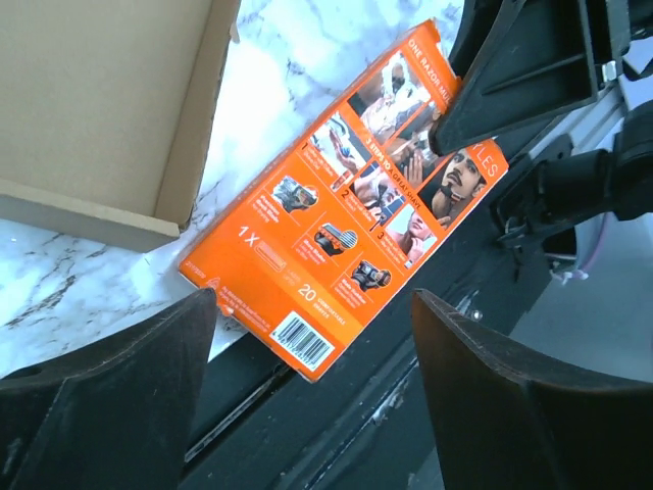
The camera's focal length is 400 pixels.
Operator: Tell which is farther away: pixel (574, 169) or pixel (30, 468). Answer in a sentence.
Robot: Given pixel (574, 169) and pixel (30, 468), the farther one from the lens is pixel (574, 169).
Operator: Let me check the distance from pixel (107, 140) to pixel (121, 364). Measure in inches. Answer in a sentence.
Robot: From pixel (107, 140) to pixel (121, 364) it is 5.8in.
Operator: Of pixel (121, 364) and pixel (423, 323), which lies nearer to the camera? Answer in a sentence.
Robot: When pixel (121, 364) and pixel (423, 323) are compared by distance to the camera, the closer is pixel (121, 364).
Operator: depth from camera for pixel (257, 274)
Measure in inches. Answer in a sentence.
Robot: From the lens, pixel (257, 274) is about 7.7in away.
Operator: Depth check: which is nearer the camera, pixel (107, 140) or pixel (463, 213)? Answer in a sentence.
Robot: Depth-wise, of pixel (107, 140) and pixel (463, 213), the nearer is pixel (107, 140).
